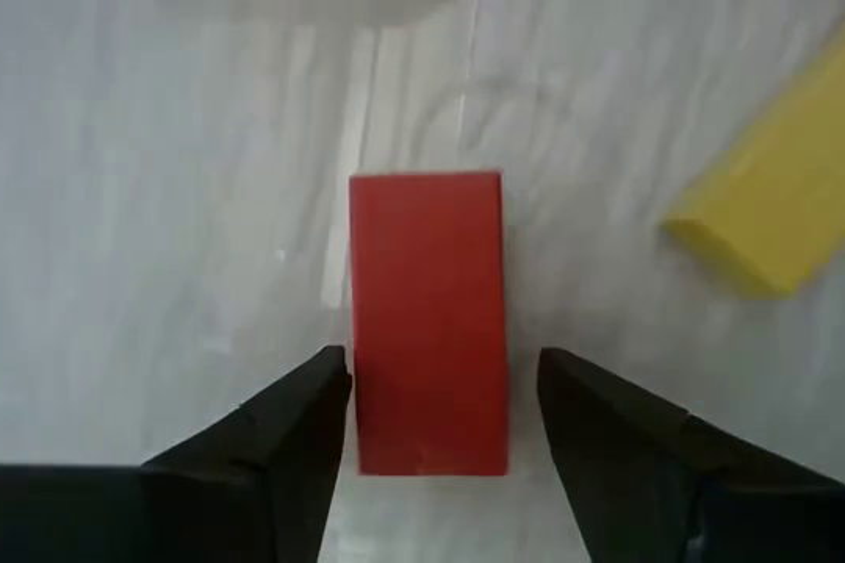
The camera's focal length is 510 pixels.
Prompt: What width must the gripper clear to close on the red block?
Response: Approx. 0.029m

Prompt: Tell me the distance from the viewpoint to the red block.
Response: Approx. 0.097m

